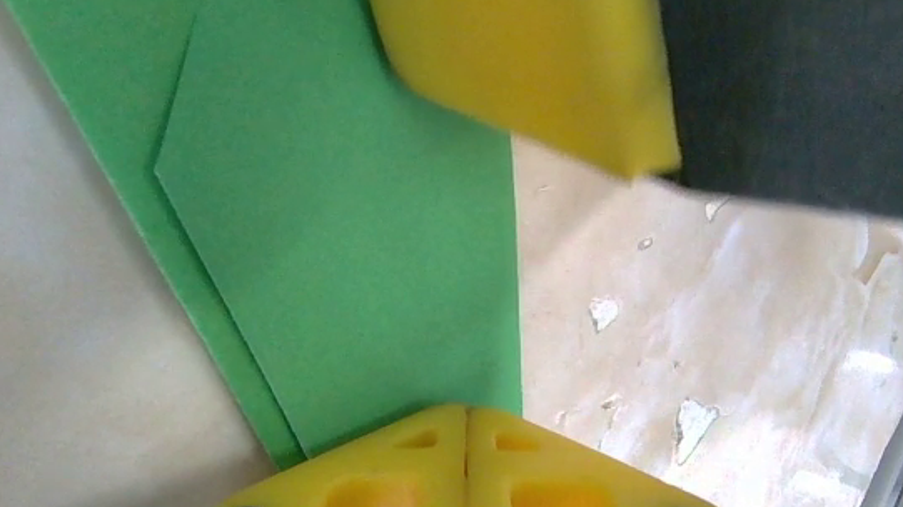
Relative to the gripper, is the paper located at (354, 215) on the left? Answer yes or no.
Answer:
Yes
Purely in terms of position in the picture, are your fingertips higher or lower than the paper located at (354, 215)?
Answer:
Lower
